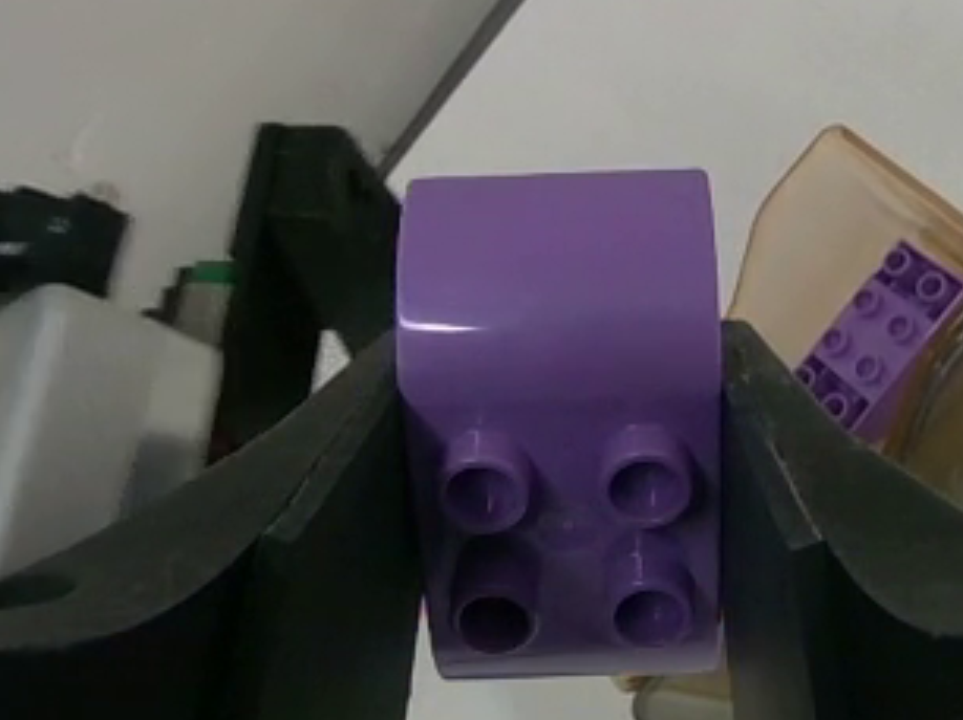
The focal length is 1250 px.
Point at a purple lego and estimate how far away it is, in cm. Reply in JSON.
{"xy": [555, 290], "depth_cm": 11.8}
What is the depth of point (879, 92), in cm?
45.6
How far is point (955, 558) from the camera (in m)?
0.078
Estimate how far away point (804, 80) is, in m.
0.481
